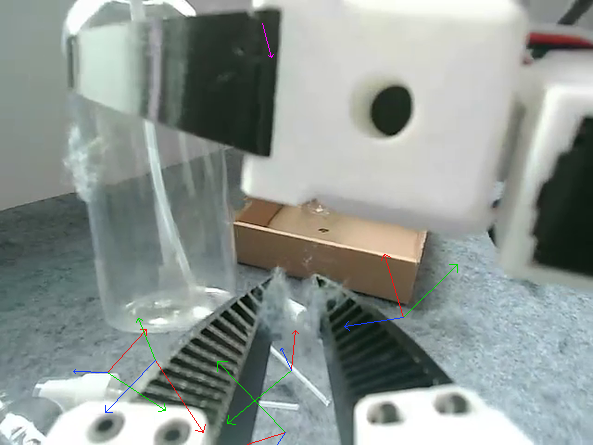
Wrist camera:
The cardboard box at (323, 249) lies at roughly 321 mm from the camera.
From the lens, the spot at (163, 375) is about 91 mm away.
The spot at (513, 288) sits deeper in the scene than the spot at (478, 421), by 298 mm.
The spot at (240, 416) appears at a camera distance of 93 mm.
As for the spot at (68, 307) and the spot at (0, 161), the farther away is the spot at (0, 161).
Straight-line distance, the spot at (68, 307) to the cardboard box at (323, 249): 197 mm.
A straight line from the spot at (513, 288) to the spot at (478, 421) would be 339 mm long.
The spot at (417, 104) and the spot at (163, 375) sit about 75 mm from each other.
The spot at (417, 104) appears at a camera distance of 61 mm.
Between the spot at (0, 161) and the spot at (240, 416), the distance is 431 mm.
